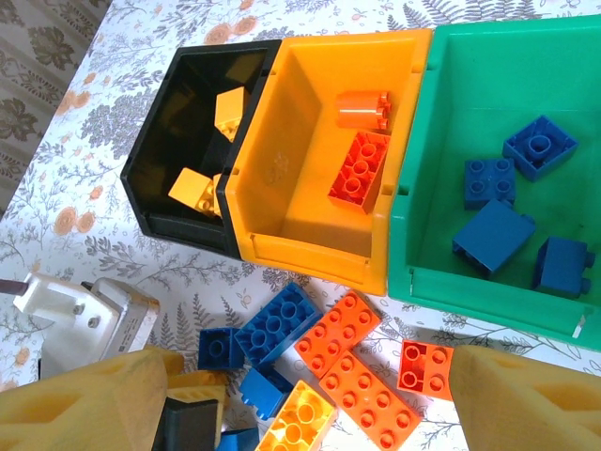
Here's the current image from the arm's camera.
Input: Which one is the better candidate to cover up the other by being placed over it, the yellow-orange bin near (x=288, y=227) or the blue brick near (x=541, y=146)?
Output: the yellow-orange bin
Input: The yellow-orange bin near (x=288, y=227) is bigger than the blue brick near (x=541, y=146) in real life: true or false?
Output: true
